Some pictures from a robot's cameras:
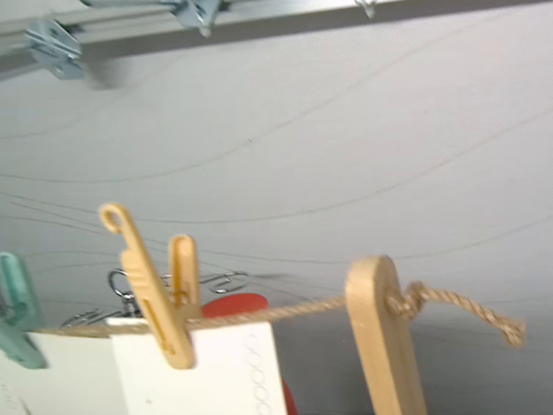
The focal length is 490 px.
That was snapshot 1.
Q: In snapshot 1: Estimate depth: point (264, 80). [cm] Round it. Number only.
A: 63
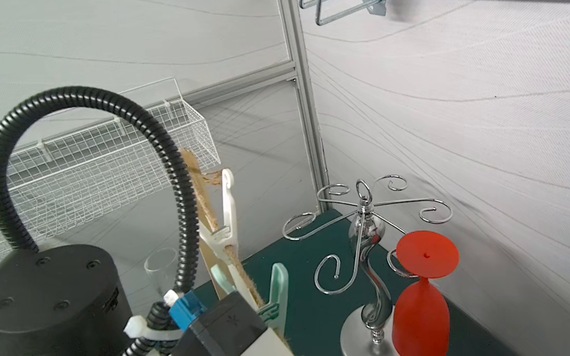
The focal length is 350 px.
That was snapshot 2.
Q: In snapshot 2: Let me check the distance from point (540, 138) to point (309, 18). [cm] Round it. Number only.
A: 51
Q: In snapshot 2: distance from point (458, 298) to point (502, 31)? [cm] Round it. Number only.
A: 47
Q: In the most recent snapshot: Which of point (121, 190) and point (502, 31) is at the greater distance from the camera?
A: point (121, 190)
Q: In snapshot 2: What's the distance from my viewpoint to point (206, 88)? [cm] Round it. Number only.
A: 76
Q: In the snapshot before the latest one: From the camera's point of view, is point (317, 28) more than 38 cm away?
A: yes
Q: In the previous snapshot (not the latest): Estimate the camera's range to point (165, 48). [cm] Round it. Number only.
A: 67
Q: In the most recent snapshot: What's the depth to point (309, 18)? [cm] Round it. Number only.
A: 74
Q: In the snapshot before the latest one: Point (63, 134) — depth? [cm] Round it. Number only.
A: 80
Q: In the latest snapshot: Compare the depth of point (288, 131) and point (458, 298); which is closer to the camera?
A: point (458, 298)
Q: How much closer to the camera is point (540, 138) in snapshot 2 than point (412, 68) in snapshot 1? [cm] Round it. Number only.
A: 14
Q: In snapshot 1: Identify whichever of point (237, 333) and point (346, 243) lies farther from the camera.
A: point (346, 243)
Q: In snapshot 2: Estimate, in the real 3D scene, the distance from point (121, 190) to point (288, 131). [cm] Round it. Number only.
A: 38
